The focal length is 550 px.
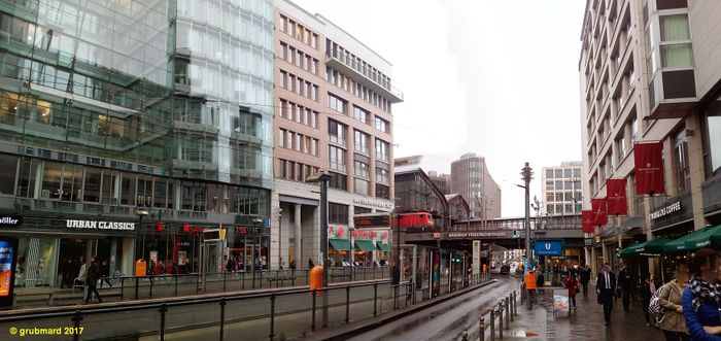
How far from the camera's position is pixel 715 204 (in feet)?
56.5

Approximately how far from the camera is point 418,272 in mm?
25578

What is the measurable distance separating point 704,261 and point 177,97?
4146 centimetres

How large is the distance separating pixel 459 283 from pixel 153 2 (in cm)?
3070

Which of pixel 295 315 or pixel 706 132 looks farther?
pixel 706 132

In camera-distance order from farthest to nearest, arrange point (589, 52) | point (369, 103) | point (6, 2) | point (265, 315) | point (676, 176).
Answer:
1. point (369, 103)
2. point (589, 52)
3. point (6, 2)
4. point (676, 176)
5. point (265, 315)

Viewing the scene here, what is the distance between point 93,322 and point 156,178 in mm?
33262

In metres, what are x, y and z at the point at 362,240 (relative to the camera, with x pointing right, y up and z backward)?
(0.18, -8.36, -65.19)

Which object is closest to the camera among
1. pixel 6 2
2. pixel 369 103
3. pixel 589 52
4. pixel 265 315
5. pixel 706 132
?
pixel 265 315

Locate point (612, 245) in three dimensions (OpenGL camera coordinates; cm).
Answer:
(1968, -587, -4266)

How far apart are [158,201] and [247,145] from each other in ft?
33.7

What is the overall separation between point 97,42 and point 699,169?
3592cm

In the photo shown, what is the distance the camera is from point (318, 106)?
58.7 m

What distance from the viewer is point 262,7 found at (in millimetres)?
50531

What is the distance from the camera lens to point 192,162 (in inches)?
1681

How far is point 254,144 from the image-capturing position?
48.5 m

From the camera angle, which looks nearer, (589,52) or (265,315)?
(265,315)

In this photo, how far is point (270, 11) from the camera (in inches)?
2032

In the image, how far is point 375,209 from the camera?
68.8 metres

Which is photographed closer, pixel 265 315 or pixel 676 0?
pixel 265 315

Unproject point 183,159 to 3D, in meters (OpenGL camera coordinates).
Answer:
(-13.70, 0.88, -42.34)

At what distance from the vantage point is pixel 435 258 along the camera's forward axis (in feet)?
87.4

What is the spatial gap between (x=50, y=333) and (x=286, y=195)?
147ft
